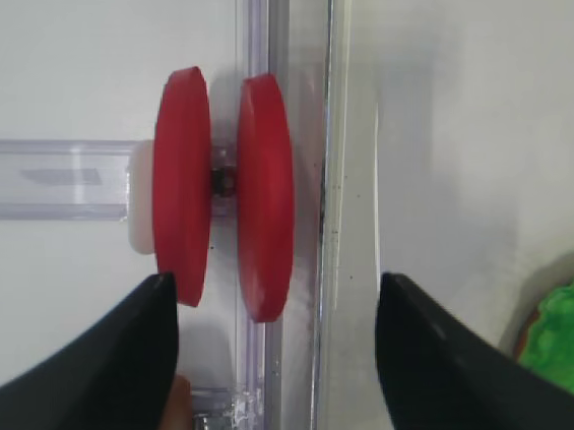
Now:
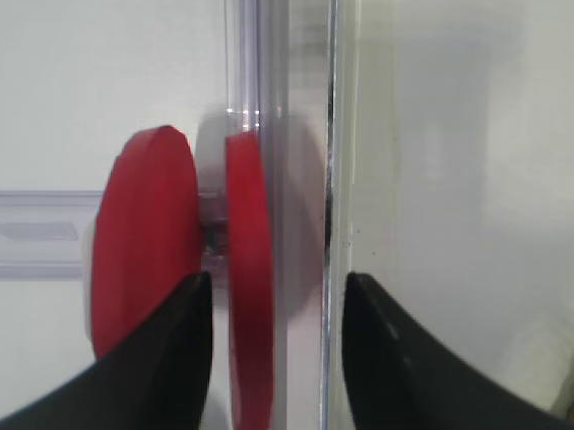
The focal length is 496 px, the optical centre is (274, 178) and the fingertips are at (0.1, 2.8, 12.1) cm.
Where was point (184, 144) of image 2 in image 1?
[205, 91]
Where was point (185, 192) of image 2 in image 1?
[204, 136]
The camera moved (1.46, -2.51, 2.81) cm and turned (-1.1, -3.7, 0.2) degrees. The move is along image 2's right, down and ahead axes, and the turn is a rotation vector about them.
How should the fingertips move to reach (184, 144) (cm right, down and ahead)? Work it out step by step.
In image 1: (205, 91)
Lens distortion: small
Corrected for the turn = (205, 91) rotated by (1.1, 3.7, -0.2) degrees = (237, 82)
Parallax in y = 82 - 144 = -62 px
Pixels from centre = 82 - 178 = -96 px
Depth = (focal length · move down - pixels from centre · move ahead) / parallax = (496 · (-2.51) - (-96) · 2.81) / (-62) = (-1244.96 - (-269.76)) / (-62) = -975.2 / (-62) = 15.7 cm
Right of the camera = (x - centre x) · depth / focal length = (184 - 274) · 15.7 / 496 = -2.8 cm
Down from the camera = (y - centre y) · depth / focal length = (144 - 178) · 15.7 / 496 = -1.1 cm
Offset = (right, down, depth) - fingertips = (-2.8, -1.1, 15.7) - (0.1, 2.8, 12.1) = (-2.9, -3.9, 3.6) cm
Between the fingers? no
